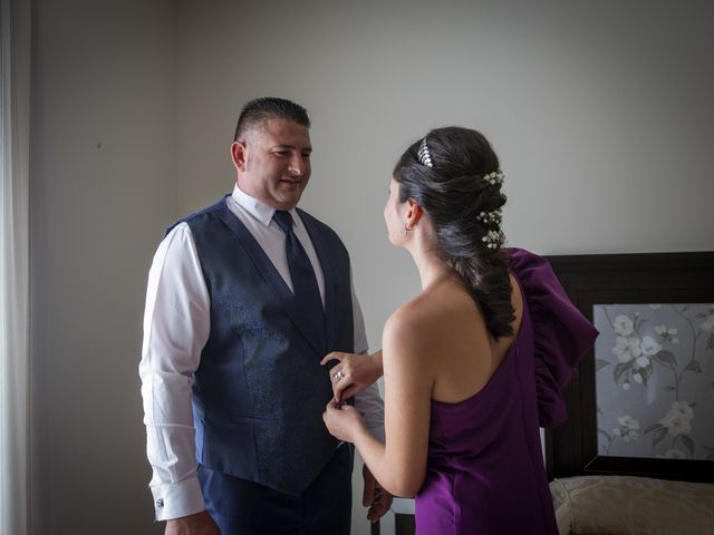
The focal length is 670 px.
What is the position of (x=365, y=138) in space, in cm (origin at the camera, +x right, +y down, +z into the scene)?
(4, -59, 308)

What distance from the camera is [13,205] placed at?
2154 mm

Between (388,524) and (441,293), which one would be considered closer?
(441,293)

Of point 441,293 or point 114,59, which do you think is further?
point 114,59

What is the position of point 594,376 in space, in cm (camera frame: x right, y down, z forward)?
(97, 44, 273)

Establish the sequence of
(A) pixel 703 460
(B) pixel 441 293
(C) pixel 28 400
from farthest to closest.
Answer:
(A) pixel 703 460 > (C) pixel 28 400 > (B) pixel 441 293

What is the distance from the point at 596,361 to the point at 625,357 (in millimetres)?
113

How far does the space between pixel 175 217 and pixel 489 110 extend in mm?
1545

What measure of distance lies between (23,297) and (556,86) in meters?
2.25

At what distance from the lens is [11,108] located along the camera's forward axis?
2.14 m

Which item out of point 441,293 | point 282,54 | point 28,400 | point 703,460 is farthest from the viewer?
point 282,54

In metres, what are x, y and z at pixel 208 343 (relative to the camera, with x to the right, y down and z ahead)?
(-0.39, 0.20, 1.75)

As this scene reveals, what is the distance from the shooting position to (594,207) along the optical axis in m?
2.84

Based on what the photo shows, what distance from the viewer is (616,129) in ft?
9.25

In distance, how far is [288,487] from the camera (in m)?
1.72

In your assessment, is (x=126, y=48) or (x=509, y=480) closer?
(x=509, y=480)

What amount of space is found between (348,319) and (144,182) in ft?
4.68

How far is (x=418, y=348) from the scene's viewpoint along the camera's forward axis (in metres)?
1.21

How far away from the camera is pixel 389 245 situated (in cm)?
306

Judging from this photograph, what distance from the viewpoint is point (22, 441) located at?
2.17 meters

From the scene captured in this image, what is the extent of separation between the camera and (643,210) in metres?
2.79

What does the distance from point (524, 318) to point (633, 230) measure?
1633mm

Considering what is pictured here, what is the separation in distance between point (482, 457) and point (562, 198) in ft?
5.97
